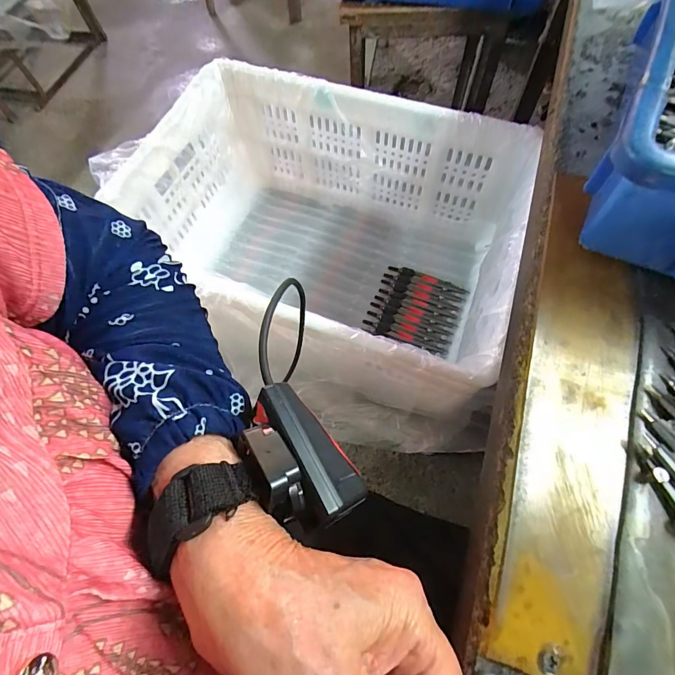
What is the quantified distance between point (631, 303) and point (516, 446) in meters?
0.115

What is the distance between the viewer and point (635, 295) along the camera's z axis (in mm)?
220

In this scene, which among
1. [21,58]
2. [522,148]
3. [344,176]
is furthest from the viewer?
[21,58]

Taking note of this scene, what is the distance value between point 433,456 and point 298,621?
732 mm

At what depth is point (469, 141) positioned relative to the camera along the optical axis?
48.0 cm

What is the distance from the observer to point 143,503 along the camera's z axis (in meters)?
0.175

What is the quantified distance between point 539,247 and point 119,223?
0.864ft

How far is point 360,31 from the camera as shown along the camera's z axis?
2.166 ft

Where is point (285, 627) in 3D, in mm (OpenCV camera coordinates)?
(-17, 95, 122)

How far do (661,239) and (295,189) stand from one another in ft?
1.893

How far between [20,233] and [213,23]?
1.749 m

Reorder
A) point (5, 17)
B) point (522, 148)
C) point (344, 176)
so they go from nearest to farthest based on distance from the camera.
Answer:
point (522, 148)
point (344, 176)
point (5, 17)

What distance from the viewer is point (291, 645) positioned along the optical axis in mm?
120

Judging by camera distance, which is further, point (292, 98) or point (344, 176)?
point (344, 176)

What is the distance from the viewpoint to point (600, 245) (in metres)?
0.225

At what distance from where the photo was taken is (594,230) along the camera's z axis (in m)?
0.220

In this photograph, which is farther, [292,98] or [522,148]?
[292,98]

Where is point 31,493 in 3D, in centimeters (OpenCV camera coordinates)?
(-10.2, 5.2, 12.4)

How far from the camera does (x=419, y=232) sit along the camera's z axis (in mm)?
639

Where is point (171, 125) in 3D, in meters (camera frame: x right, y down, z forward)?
(-0.211, -0.269, 0.474)

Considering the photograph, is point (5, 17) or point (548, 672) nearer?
point (548, 672)

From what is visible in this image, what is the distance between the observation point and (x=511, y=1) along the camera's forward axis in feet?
2.146

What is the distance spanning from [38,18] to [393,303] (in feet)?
5.100
